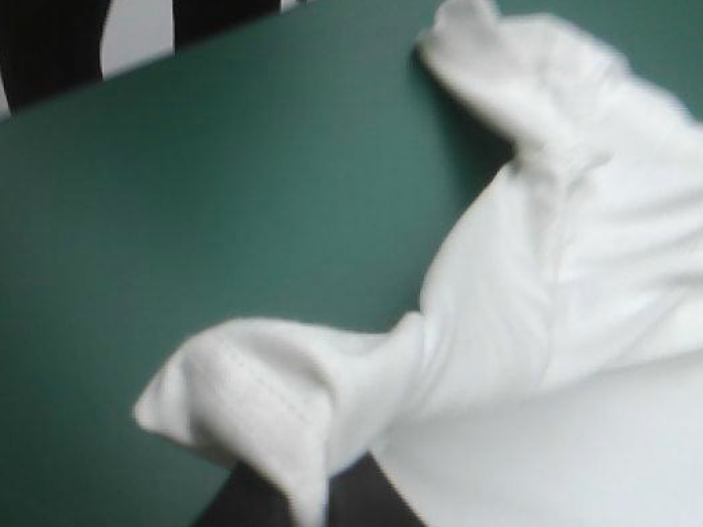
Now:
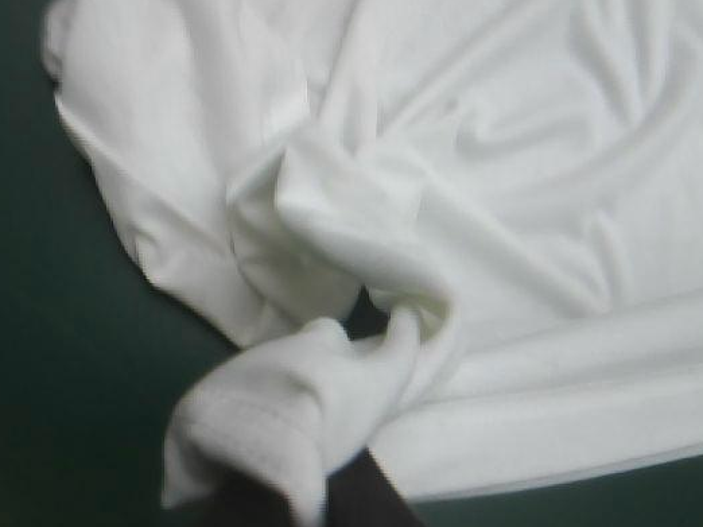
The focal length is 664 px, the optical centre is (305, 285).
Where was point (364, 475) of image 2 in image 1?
on the gripper
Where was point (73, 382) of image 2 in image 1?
out of view
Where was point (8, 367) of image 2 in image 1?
out of view
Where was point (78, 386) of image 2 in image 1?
out of view
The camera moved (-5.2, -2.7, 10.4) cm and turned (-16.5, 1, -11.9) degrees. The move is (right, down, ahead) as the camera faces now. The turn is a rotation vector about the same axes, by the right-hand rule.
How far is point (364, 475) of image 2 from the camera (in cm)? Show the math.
Match in image 1: it moves with the camera, so can't triangulate
Estimated depth ~ 9.3 cm
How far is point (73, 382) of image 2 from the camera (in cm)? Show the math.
Match in image 1: out of view, so can't triangulate
Estimated depth ~ 26.7 cm
